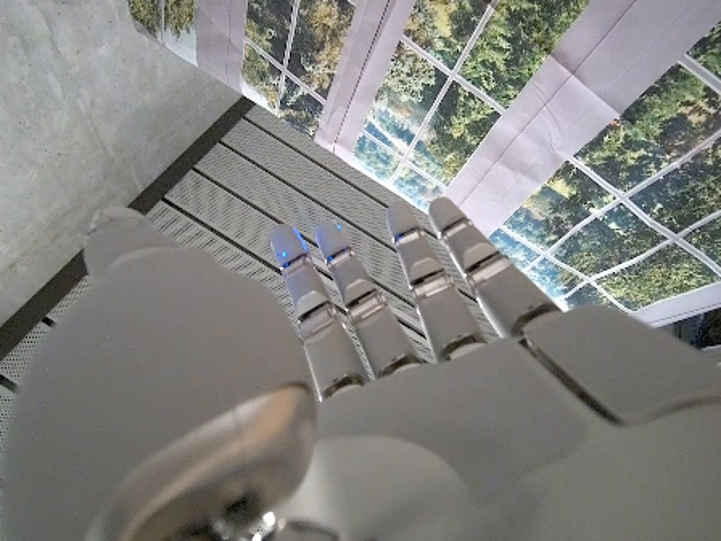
Operator: I'd like the distance from the camera to the surface at [655, 139]. In mm, please. Reply in plain English.
Robot: The surface at [655, 139] sits about 604 mm away.
Operator: i need the depth for the surface at [20, 60]
In mm, please. Reply in plain English.
Robot: About 893 mm from the camera.
Operator: Camera-to-surface at [531, 234] range in mm? Reply in plain English.
Robot: Somewhere near 831 mm.
Operator: What's the distance from my viewpoint to the surface at [509, 97] in mm? Reply in plain English.
Robot: Approximately 655 mm.
Operator: Which is closer: the surface at [330, 5], the surface at [44, 171]? Reply in plain English.
Robot: The surface at [330, 5], it seems.
